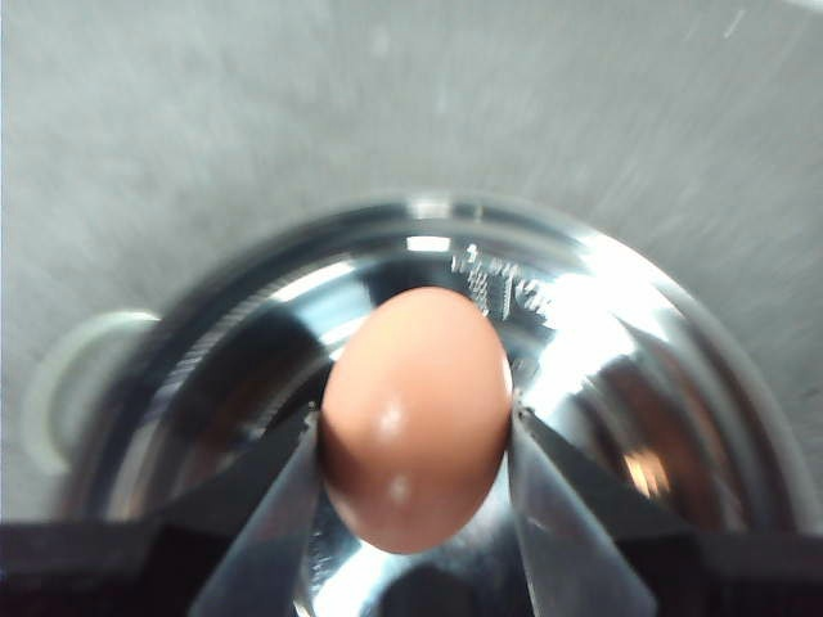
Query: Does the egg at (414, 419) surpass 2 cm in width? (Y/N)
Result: Y
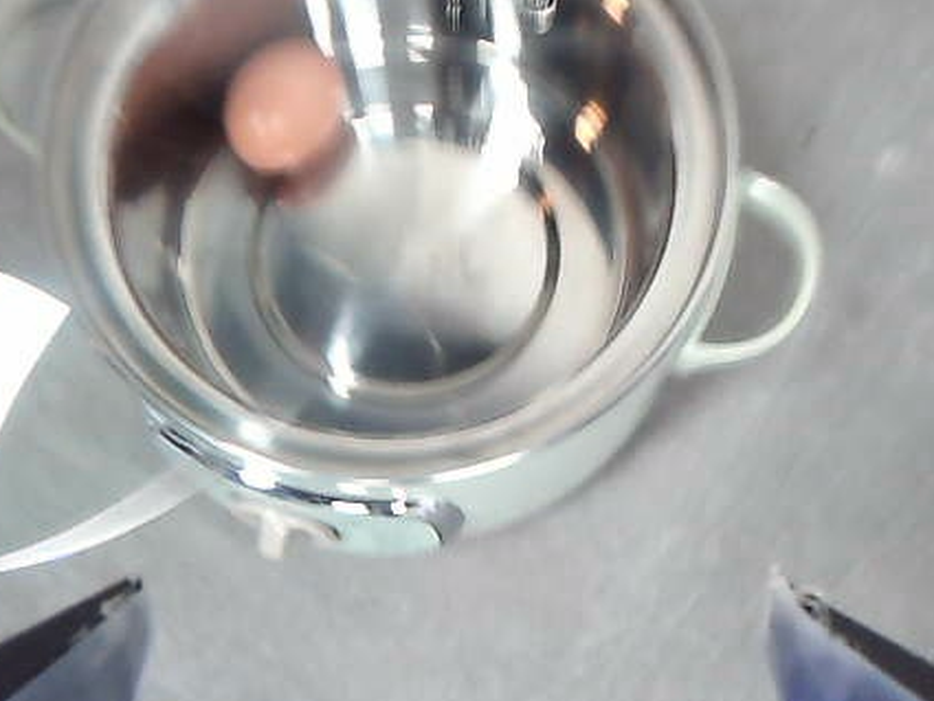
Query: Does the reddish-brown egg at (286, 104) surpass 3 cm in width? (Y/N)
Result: Y
